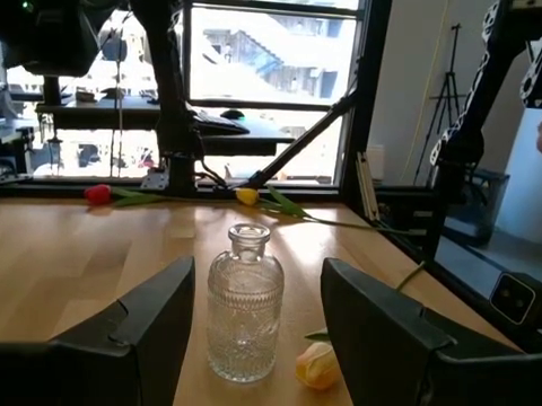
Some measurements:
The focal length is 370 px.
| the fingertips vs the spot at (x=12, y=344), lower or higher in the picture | Higher. |
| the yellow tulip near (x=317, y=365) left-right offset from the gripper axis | Right 0.067 metres. |
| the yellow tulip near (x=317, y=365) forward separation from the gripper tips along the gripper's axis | 0.148 metres. |
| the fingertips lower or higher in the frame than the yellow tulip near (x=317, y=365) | Higher. |
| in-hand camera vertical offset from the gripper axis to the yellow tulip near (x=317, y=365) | Down 0.176 metres. |
